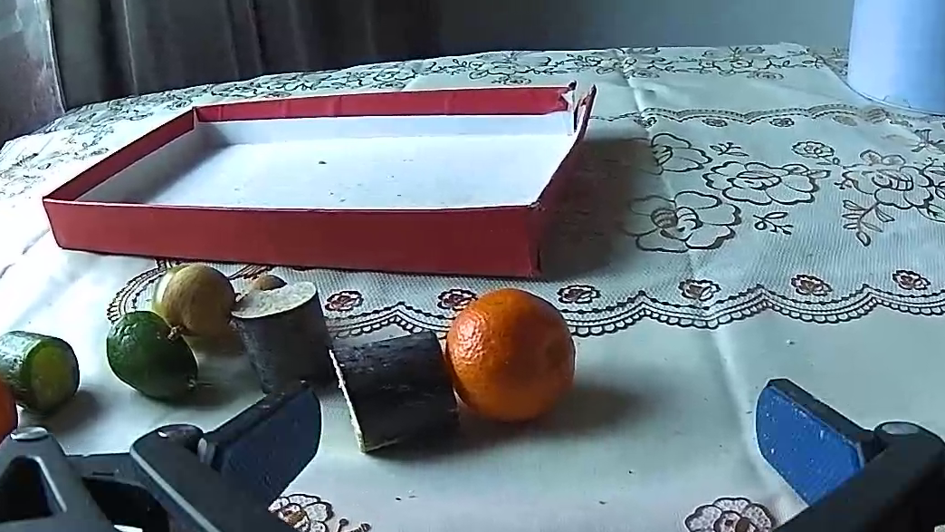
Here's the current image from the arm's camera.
grip width for the orange at (x=508, y=347) = 0.040 m
range to the red box = 0.403 m
the blue kettle or the orange at (x=508, y=347) in front = the orange
